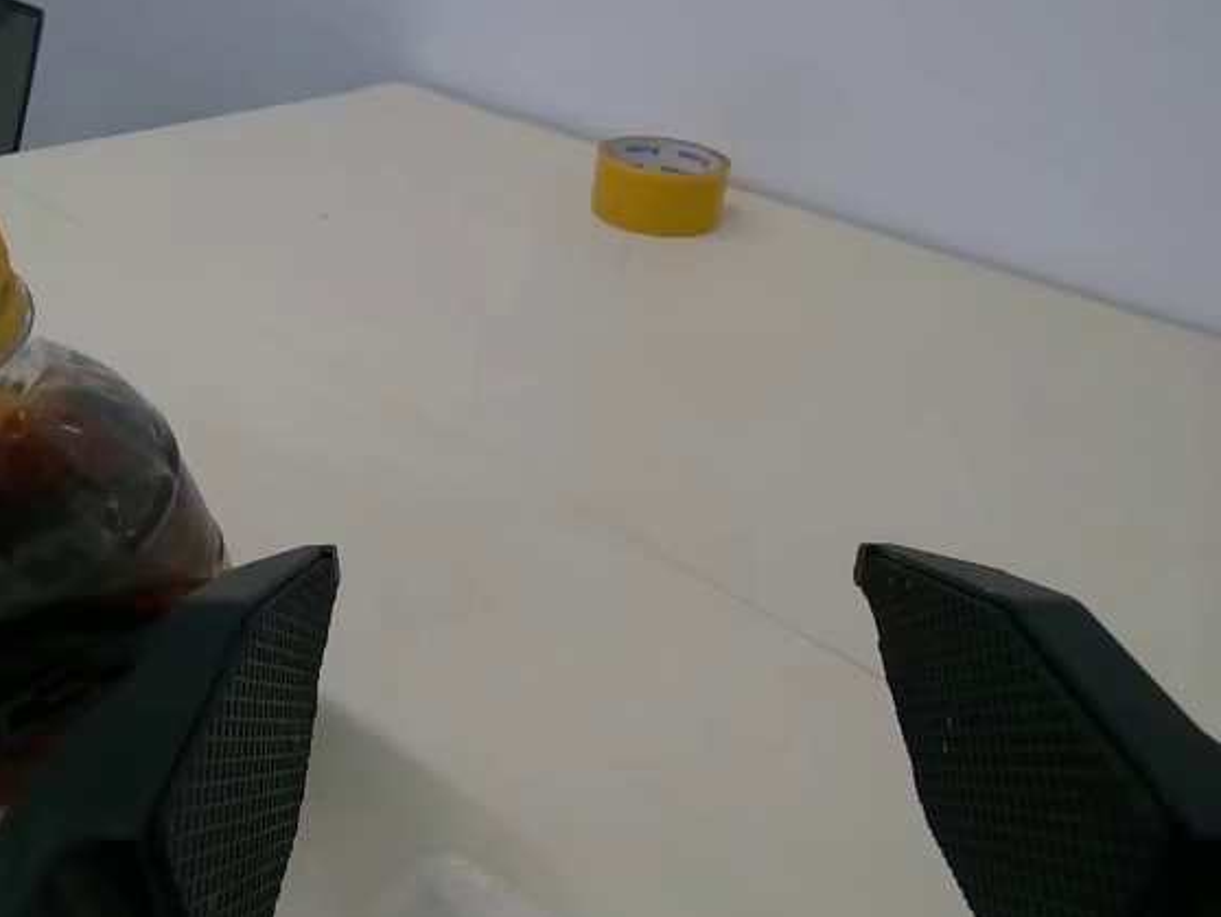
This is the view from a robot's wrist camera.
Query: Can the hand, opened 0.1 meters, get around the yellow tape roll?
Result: Yep
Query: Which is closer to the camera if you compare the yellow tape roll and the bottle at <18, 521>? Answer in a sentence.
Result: Of the bottle at <18, 521> and the yellow tape roll, the one nearer the lens is the bottle.
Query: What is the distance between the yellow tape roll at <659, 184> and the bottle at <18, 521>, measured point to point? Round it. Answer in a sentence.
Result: Taking depth into account, the yellow tape roll at <659, 184> and the bottle at <18, 521> are 0.46 meters apart.
